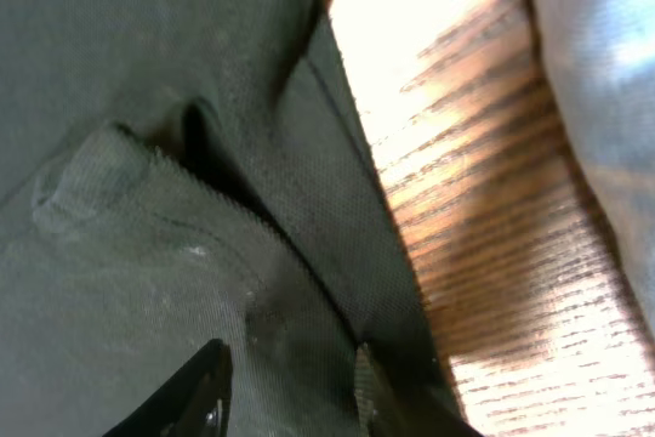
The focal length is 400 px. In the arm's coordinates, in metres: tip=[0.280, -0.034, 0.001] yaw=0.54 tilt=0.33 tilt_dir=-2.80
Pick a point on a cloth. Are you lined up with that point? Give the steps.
Cloth: at (613, 41)
Going straight down, the gripper lands at: (298, 348)
Error right in the image: about 0.044 m
Error up in the image: about 0.069 m
Image right, in the arm's axes = (cos(yaw), sin(yaw)) = (cos(0.54), sin(0.54)) = (0.858, 0.514)
Image up, in the arm's axes = (-sin(yaw), cos(yaw)) = (-0.514, 0.858)
Move = error right * image right + error up * image up = 0.044 * (0.858, 0.514) + 0.069 * (-0.514, 0.858) = (0.002, 0.082) m
Target = tip + move = (0.280, -0.034) + (0.002, 0.082) = (0.282, 0.048) m
Distance to move = sqrt(0.002^2 + 0.082^2) = 0.082 m
Lined up (within 0.02 m)? 0.082 >= 0.02, so no
